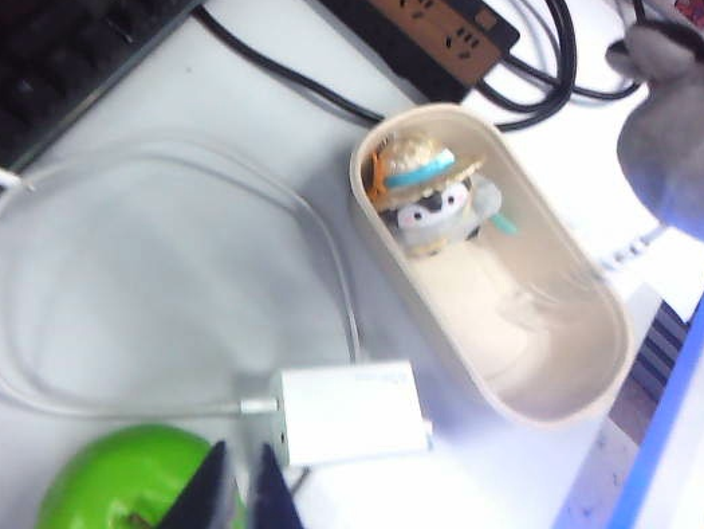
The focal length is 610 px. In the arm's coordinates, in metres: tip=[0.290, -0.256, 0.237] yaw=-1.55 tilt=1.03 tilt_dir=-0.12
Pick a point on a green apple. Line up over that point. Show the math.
Green apple: pixel (122, 482)
Where the gripper would land: (166, 515)
Gap right in the image ≈ -0.020 m
Gap up in the image ≈ 0.007 m
Image right, in the arm's axes = (cos(yaw), sin(yaw)) = (cos(-1.55), sin(-1.55)) = (0.021, -1.000)
Image up, in the arm's axes = (-sin(yaw), cos(yaw)) = (1.000, 0.021)
Move = gap right * image right + gap up * image up = -0.020 * (0.021, -1.000) + 0.007 * (1.000, 0.021) = (0.007, 0.020) m
New position = tip + move = (0.290, -0.256) + (0.007, 0.020) = (0.297, -0.236) m
Distance to move = sqrt(0.007^2 + 0.020^2) = 0.021 m
Lined up before the move (within 0.02 m)? 0.021 >= 0.02, so no
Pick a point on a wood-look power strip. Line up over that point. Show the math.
Wood-look power strip: pixel (435, 32)
Where the gripper would land: (166, 515)
Gap right in the image ≈ 0.139 m
Gap up in the image ≈ 0.293 m
Image right, in the arm's axes = (cos(yaw), sin(yaw)) = (cos(-1.55), sin(-1.55)) = (0.021, -1.000)
Image up, in the arm's axes = (-sin(yaw), cos(yaw)) = (1.000, 0.021)
Move = gap right * image right + gap up * image up = 0.139 * (0.021, -1.000) + 0.293 * (1.000, 0.021) = (0.296, -0.133) m
New position = tip + move = (0.290, -0.256) + (0.296, -0.133) = (0.586, -0.389) m
Distance to move = sqrt(0.296^2 + (-0.133)^2) = 0.325 m
Lined up before the move (within 0.02 m)? 0.325 >= 0.02, so no
